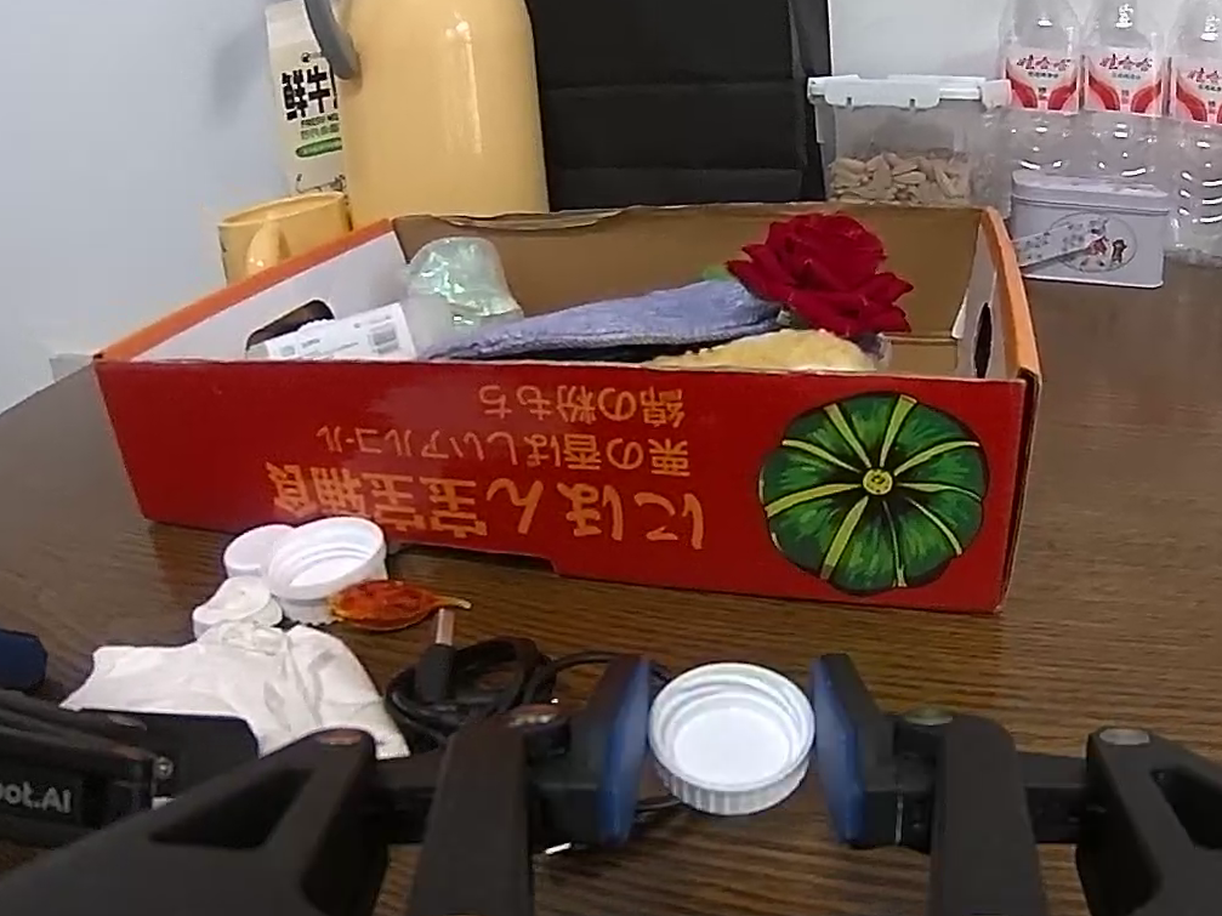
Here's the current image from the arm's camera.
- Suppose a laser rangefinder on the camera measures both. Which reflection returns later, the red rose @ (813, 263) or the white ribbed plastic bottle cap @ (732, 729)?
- the red rose
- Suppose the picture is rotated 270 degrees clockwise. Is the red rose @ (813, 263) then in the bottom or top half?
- top
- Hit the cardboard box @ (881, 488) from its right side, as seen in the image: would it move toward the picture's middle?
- yes
